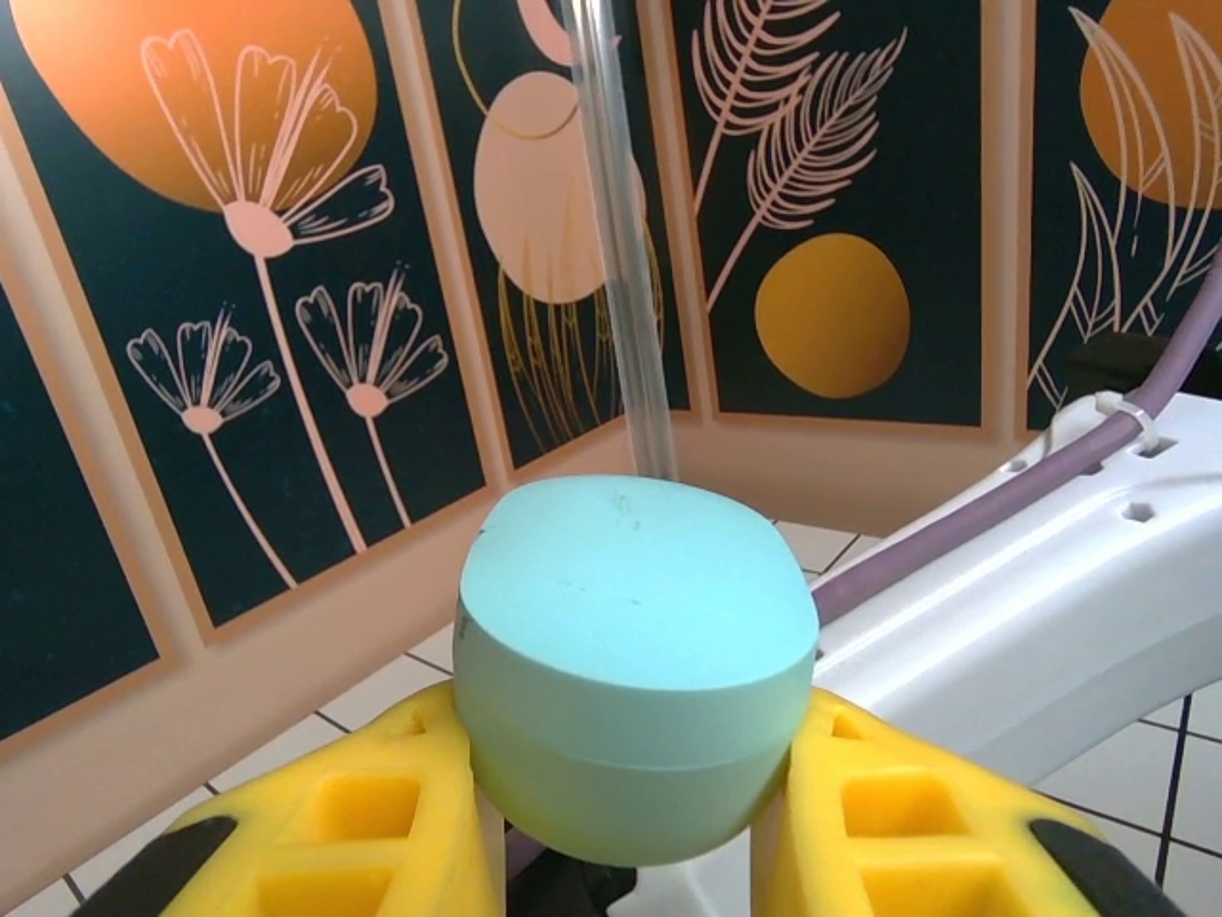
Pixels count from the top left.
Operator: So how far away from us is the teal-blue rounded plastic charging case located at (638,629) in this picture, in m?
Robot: 0.071 meters.
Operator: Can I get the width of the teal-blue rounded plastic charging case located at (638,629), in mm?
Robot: 36 millimeters.
